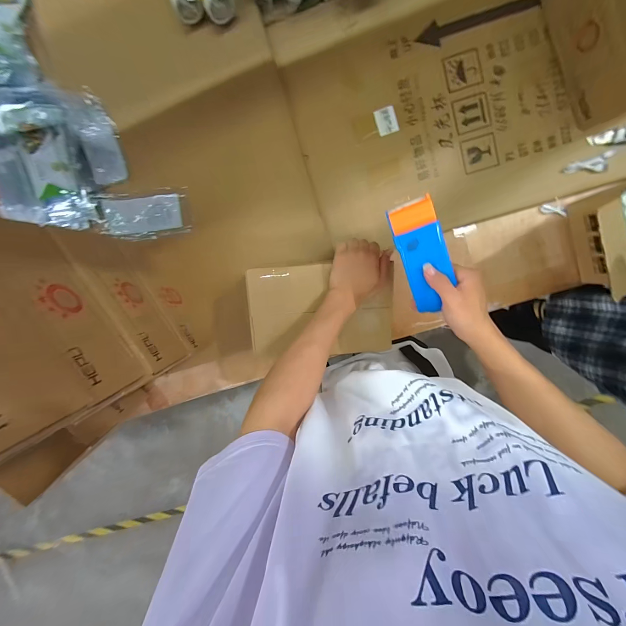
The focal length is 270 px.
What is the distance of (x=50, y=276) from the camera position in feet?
1.198

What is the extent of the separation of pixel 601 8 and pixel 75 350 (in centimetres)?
94.6

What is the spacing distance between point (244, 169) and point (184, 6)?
0.991 feet

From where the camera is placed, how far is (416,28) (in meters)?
0.548

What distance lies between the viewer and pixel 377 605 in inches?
5.88

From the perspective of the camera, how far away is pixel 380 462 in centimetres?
24.4

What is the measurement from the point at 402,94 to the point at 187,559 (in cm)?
78.1

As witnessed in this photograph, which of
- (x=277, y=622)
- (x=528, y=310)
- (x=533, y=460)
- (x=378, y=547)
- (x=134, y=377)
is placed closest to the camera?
(x=277, y=622)

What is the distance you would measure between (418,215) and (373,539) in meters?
0.342

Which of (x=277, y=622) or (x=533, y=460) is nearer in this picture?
(x=277, y=622)

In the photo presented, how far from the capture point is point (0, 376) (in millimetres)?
251

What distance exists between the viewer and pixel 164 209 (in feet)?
2.022

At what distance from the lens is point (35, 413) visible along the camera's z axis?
0.252 metres

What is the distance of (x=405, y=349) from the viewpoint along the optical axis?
53.8 cm

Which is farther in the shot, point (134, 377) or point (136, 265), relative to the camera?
point (136, 265)

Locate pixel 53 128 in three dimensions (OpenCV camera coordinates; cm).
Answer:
(-54.6, -38.7, 57.3)

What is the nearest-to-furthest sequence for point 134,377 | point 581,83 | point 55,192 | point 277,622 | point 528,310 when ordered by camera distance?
point 277,622 → point 134,377 → point 581,83 → point 55,192 → point 528,310

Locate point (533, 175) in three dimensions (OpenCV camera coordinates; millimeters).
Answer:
(460, -287, 568)

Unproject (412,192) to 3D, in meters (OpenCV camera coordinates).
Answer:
(0.213, -0.257, 0.583)

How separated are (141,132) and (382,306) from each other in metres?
0.637

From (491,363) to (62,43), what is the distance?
1067 mm

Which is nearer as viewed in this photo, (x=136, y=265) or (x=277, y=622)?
(x=277, y=622)

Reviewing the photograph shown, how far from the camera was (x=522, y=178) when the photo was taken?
571 millimetres
